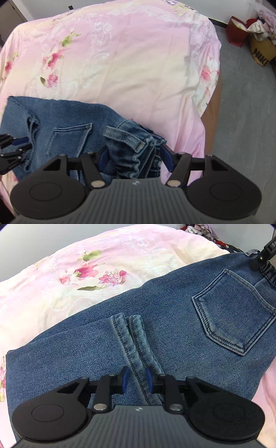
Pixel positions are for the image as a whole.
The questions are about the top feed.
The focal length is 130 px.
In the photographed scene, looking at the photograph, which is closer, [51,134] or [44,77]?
[51,134]

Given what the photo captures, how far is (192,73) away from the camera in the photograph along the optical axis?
0.718 feet

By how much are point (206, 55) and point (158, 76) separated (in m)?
0.166

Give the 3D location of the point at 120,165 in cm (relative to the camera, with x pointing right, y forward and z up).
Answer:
(-1.7, 12.7, -5.1)

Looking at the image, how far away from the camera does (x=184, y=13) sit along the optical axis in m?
0.310

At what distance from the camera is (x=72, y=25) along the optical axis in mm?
388

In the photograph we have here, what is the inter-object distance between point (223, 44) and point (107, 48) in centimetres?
140.9

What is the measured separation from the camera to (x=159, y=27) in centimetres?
26.3

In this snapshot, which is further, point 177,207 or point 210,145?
point 210,145

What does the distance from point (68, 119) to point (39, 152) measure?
0.120 m

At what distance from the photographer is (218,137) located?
771mm

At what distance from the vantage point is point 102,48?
296mm

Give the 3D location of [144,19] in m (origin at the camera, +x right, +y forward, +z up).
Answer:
(0.021, 0.285, 0.264)

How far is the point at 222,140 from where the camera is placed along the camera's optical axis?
757mm

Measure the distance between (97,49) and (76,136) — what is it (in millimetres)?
232

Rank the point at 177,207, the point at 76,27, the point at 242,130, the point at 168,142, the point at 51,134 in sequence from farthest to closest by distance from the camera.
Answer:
the point at 242,130, the point at 76,27, the point at 51,134, the point at 168,142, the point at 177,207

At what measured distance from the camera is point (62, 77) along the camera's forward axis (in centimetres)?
29.6
